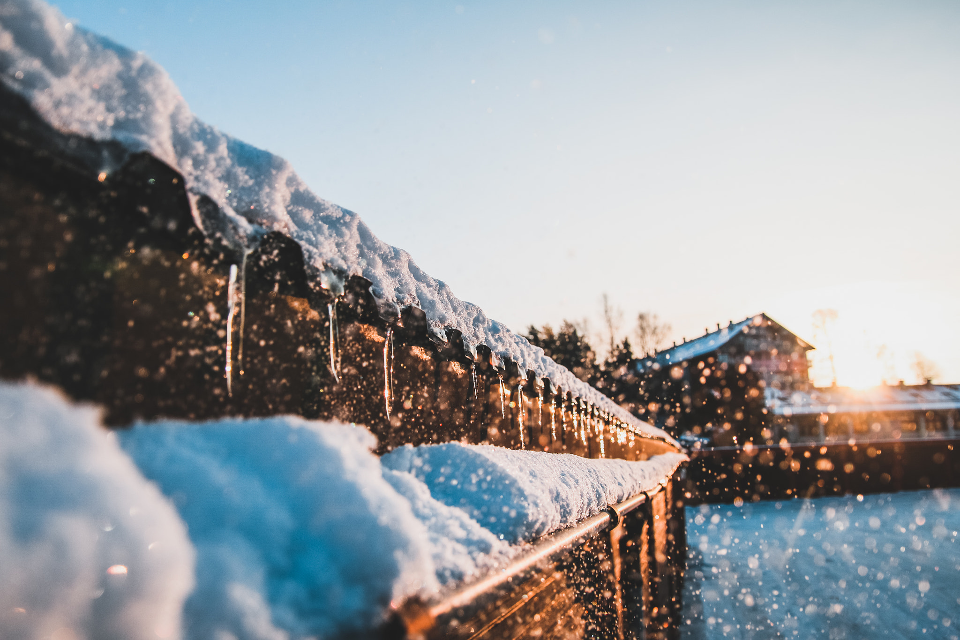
I need to know: is the metal pipe at pixel (541, 553) nearer the camera than pixel (94, 235) is? Reply YES or NO. Answer: NO.
Ranking pixel (239, 163) and pixel (127, 194) by distance from the camera, which comes out farther? Answer: Pixel (239, 163).
how far is the metal pipe at pixel (541, 553) from pixel (94, 235) in real life
Give it in metres. Answer: 2.41 metres.
What's the camera depth reading for pixel (211, 388)? Give it in metres. Answer: 2.42 metres.
